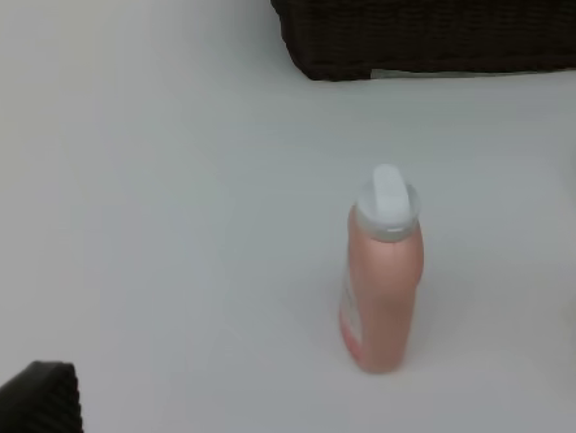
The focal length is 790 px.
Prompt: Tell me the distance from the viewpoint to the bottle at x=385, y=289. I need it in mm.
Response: Approximately 345 millimeters.

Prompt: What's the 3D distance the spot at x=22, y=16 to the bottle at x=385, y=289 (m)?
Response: Approximately 0.372 meters.

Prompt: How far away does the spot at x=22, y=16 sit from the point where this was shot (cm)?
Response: Approximately 57.5 centimeters.

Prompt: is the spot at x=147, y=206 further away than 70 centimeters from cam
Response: No.

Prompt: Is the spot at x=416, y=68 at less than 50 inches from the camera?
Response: Yes.

